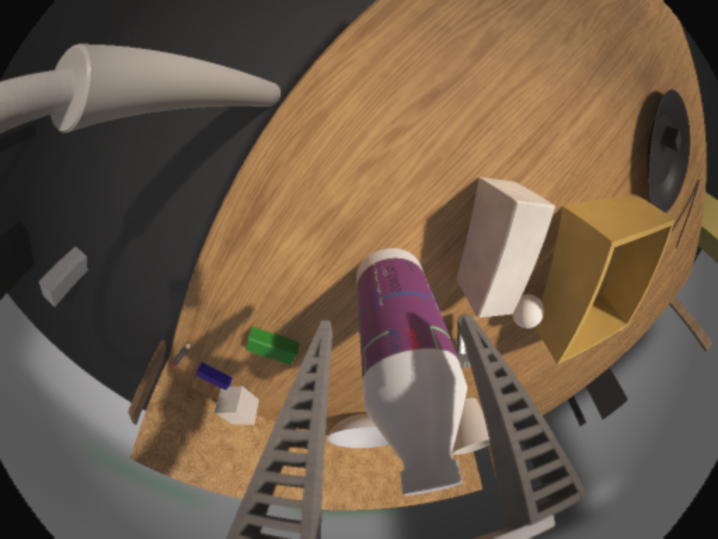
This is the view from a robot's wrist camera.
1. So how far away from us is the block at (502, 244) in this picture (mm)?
153 mm
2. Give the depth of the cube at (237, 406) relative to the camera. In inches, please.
12.4 in
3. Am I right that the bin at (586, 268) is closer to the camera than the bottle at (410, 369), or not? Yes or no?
no
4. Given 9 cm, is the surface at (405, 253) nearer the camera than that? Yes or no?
no
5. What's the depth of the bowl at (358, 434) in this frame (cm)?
44.4 cm
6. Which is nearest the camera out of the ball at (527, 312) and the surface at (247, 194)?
the surface at (247, 194)
